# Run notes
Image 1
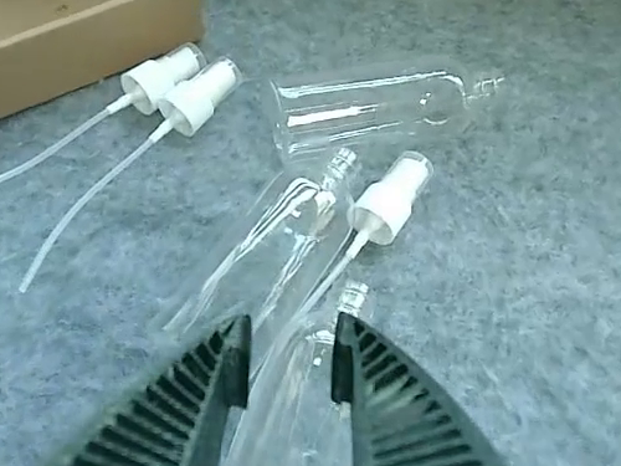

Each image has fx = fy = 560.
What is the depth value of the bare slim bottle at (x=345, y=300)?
23.2 cm
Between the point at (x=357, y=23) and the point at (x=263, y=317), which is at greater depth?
the point at (x=357, y=23)
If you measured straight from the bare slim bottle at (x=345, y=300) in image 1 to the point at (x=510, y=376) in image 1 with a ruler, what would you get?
6.9 cm
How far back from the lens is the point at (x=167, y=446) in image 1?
8.8 cm
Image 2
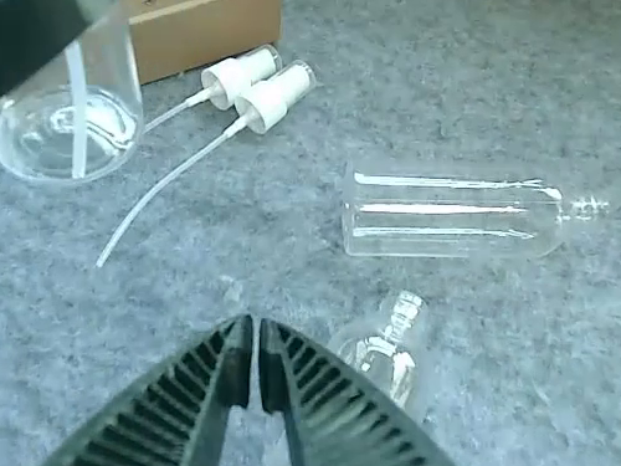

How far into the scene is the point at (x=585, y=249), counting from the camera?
25.9 cm
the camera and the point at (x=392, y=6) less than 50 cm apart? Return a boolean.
true
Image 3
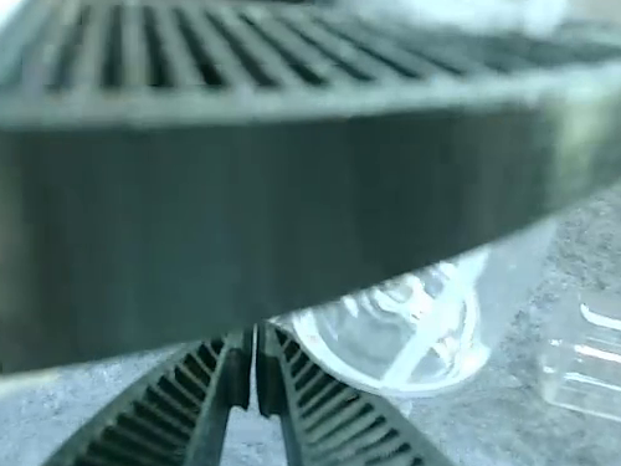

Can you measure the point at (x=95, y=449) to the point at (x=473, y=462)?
15.1 cm
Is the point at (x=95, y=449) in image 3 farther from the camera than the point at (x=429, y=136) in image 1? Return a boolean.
false
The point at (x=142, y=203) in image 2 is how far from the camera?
26.3 cm
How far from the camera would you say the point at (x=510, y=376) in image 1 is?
21.8 cm
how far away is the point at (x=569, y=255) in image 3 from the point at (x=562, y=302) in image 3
3.0 cm
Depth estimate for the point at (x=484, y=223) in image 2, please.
26.5 cm
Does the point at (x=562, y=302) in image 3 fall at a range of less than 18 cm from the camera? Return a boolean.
false
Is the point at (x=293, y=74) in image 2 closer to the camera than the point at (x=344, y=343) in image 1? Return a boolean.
false
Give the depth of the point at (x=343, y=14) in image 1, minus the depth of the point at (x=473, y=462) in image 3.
13.3 cm
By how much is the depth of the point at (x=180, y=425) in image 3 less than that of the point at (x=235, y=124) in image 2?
19.0 cm
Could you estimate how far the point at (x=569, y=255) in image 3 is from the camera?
26.5 cm
